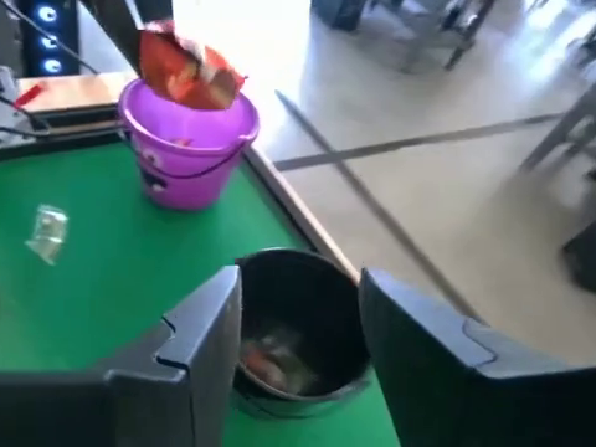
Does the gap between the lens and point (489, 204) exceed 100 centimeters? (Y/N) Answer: Y.
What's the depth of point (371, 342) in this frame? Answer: 9.8 centimeters.
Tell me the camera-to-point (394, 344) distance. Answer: 8.6 centimeters.
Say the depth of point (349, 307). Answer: 40.3 centimeters.
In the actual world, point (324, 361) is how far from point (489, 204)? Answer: 215.3 centimeters.
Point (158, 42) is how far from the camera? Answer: 15.1 centimeters.
